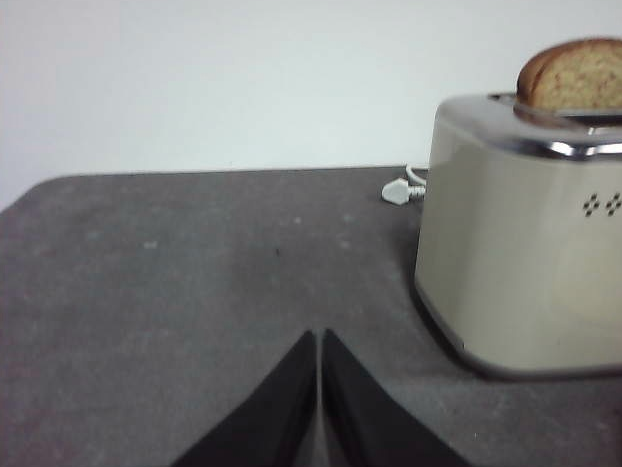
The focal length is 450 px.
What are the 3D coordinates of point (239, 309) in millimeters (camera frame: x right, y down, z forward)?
(-64, 68, 410)

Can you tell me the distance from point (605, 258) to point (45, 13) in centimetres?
71.2

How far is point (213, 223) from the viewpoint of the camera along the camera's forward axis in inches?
22.32

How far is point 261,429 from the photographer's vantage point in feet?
0.251

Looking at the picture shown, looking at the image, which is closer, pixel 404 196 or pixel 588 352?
pixel 588 352

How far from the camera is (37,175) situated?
0.713 meters

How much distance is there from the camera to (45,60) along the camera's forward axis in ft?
2.118

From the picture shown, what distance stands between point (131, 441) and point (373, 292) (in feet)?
0.780

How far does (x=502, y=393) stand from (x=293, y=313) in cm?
17.8

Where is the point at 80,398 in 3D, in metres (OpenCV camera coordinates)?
(-0.159, 0.114, 0.319)

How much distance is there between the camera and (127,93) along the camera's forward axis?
67.7 centimetres

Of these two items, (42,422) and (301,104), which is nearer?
(42,422)

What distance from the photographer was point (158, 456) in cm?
27.9

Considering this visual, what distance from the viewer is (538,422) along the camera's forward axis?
0.299m

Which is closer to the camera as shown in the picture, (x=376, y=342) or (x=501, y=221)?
(x=501, y=221)

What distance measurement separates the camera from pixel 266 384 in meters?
0.092

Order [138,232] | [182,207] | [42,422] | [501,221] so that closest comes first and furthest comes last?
1. [501,221]
2. [42,422]
3. [138,232]
4. [182,207]

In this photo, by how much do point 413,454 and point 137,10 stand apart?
2.312 ft

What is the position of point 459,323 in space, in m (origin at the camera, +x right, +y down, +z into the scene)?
(0.107, 0.065, 0.326)

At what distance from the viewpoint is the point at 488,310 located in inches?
11.81

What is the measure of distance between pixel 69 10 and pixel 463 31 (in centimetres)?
56.3

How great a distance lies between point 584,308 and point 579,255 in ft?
0.139

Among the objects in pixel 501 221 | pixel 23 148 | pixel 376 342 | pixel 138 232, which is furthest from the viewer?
pixel 23 148
